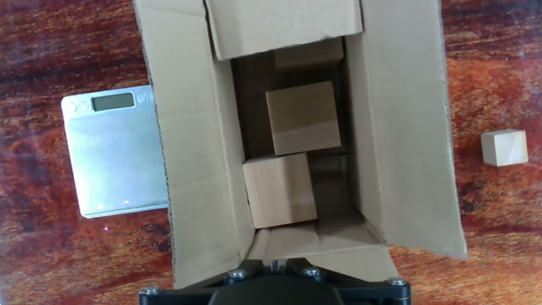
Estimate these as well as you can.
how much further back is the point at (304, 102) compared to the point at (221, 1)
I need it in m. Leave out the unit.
0.083

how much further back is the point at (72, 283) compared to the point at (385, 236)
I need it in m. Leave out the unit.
0.157

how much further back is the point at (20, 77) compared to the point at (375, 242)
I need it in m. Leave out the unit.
0.129

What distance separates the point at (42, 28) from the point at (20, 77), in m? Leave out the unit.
0.056

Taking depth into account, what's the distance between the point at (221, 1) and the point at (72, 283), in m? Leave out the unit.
0.349

